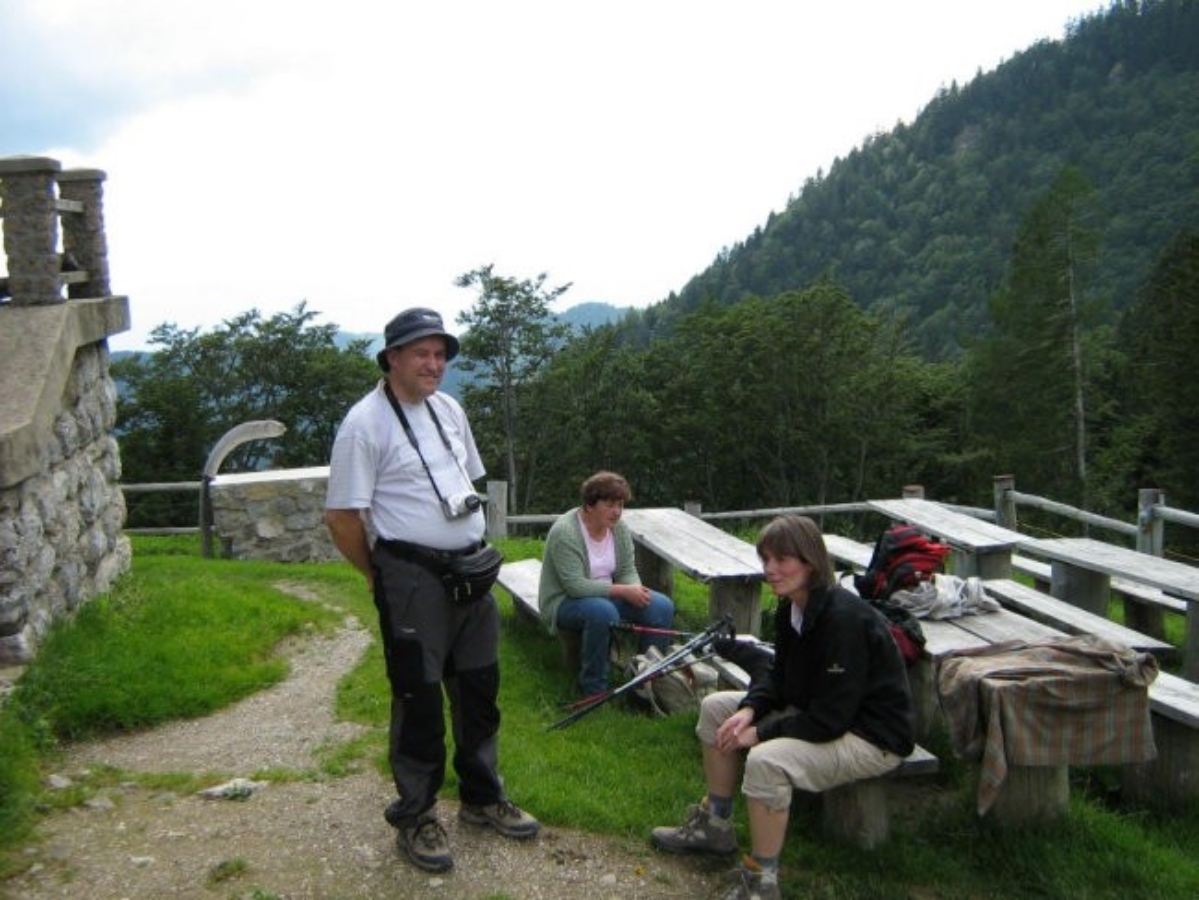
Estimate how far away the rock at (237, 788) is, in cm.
407.4
